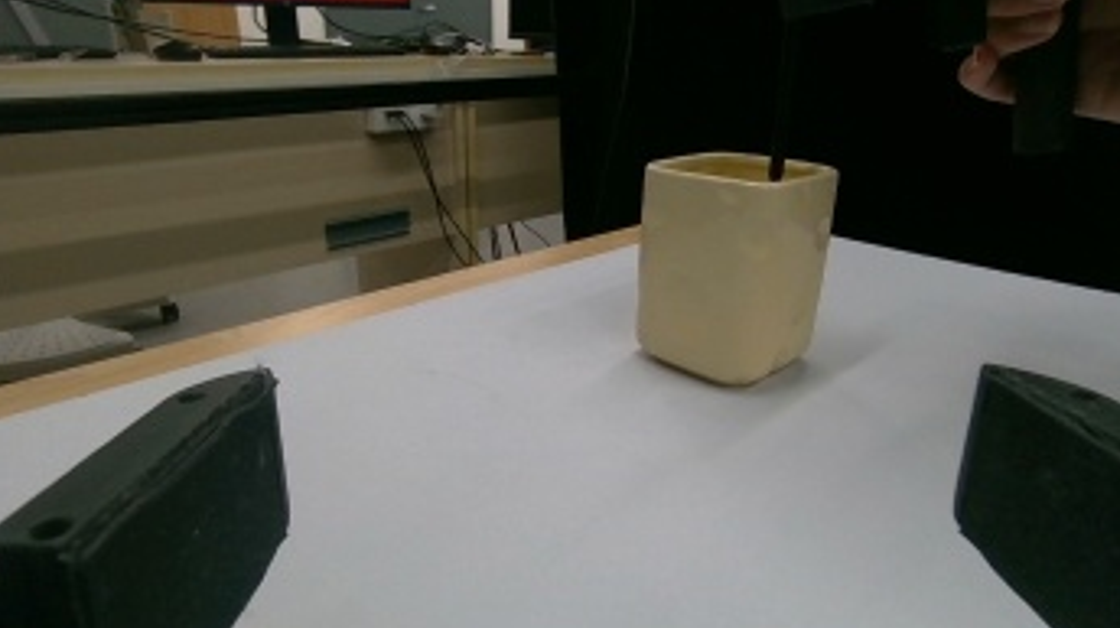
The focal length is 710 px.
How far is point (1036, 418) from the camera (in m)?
0.079
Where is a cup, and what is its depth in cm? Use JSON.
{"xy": [734, 226], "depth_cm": 33.8}
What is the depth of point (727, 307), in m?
0.355
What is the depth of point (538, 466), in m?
0.309
